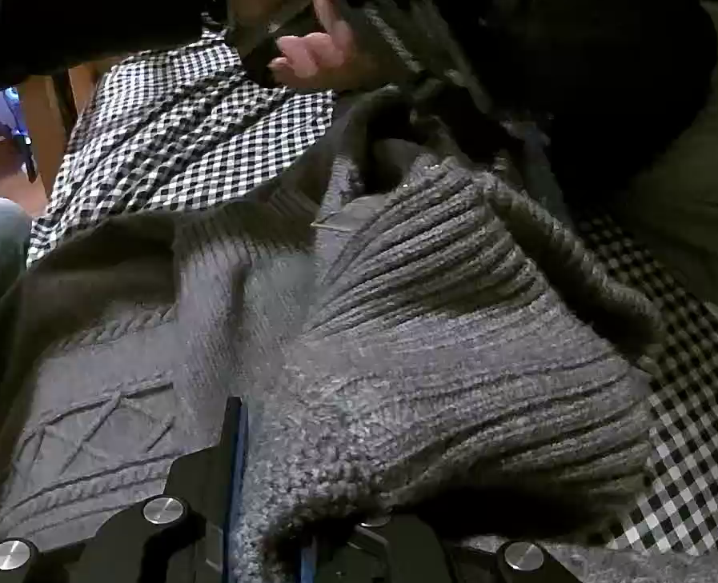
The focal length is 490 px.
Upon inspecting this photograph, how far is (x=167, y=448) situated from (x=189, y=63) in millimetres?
742

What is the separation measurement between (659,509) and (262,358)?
236 millimetres

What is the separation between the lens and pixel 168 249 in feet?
1.12

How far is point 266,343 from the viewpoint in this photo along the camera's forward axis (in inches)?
10.63

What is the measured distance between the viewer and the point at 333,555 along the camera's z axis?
7.5 centimetres

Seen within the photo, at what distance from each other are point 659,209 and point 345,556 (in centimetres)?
36.0

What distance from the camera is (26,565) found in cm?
5.2

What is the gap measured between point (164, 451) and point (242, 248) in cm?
14.4

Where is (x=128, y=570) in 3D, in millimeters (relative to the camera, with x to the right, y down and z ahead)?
(-32, 42, 57)

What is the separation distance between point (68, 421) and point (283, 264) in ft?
0.55

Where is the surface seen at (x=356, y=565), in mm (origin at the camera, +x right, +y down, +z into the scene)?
(1, 46, 73)

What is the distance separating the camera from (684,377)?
0.26 m

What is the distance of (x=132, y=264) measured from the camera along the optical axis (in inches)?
13.28

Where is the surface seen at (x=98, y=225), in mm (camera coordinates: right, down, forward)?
(-208, -54, 354)

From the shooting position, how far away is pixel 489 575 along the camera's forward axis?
71 millimetres

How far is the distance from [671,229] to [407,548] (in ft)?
1.14

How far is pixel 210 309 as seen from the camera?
0.922 ft

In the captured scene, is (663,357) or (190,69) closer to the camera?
(663,357)

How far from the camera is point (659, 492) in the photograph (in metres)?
0.21

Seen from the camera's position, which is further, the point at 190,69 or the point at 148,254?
the point at 190,69
